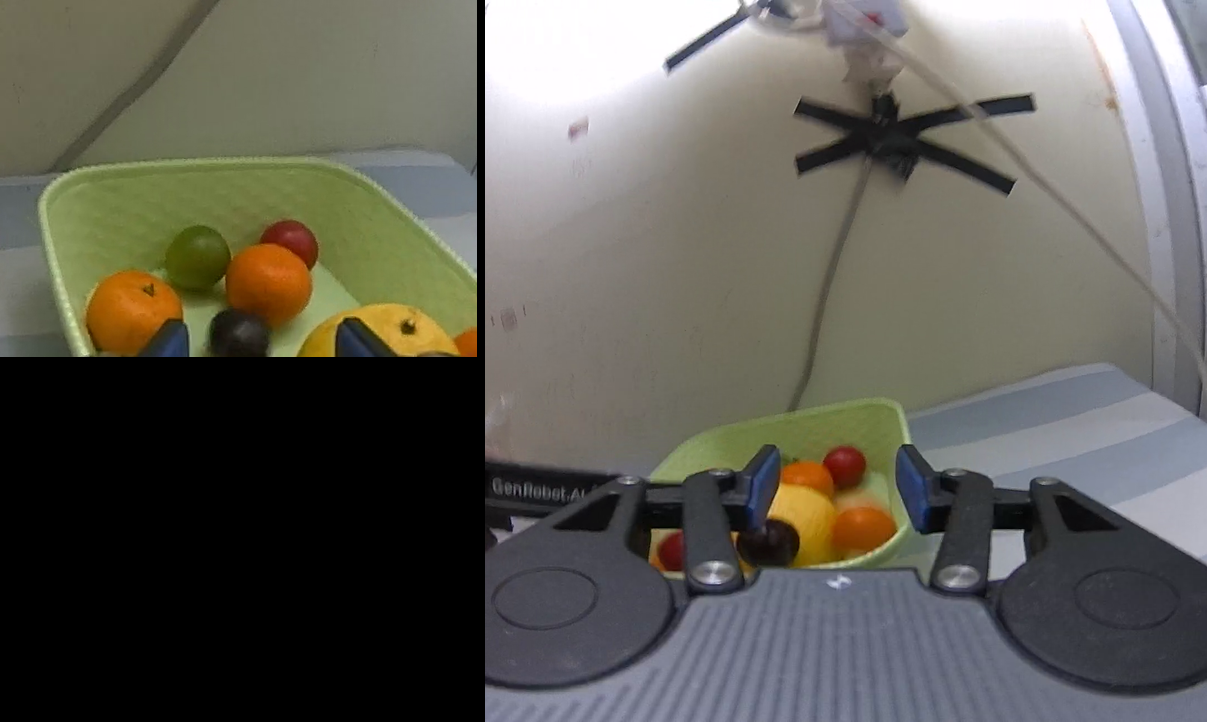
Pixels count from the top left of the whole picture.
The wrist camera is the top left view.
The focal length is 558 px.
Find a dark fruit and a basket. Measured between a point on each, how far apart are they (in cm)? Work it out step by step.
Dark fruit: pixel (238, 344), depth ≈ 21.1 cm
Basket: pixel (436, 246), depth ≈ 25.5 cm
Difference in the image plane ≈ 9.7 cm
Depth difference = 25.5 − 21.1 = 4.4 cm
Distance = √(difference in the image plane² + depth difference²) = √(9.7² + 4.4²) = 10.7 cm
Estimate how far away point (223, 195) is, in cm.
26.9
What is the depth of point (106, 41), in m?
0.29
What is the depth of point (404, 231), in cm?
27.0
